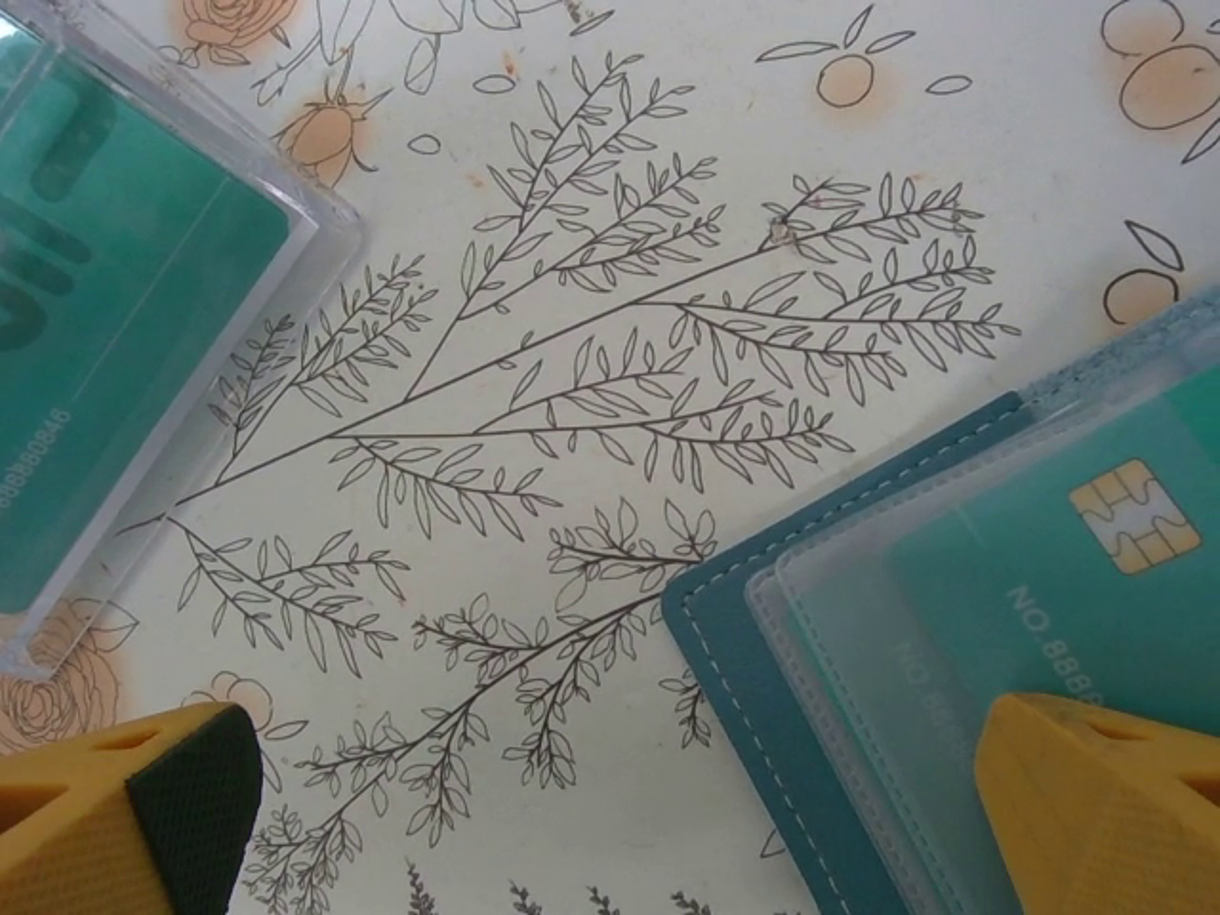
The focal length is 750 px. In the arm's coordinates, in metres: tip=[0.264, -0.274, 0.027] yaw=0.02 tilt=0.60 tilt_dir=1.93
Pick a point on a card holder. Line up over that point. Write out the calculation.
Card holder: pixel (801, 668)
Spot straight below the gripper: (648, 704)
Gap right in the picture ~ 0.023 m
Gap up in the picture ~ 0.007 m
Picture right, in the arm's axes = (cos(yaw), sin(yaw)) = (cos(0.02), sin(0.02)) = (1.000, 0.020)
Picture up, in the arm's axes = (-sin(yaw), cos(yaw)) = (-0.020, 1.000)
Move = gap right * picture right + gap up * picture up = 0.023 * (1.000, 0.020) + 0.007 * (-0.020, 1.000) = (0.023, 0.007) m
Target = tip + move = (0.264, -0.274) + (0.023, 0.007) = (0.287, -0.267) m
Length of the move = sqrt(0.023**2 + 0.007**2) = 0.024 m
Lined up before moving (within 0.02 m)? 0.024 >= 0.02, so no
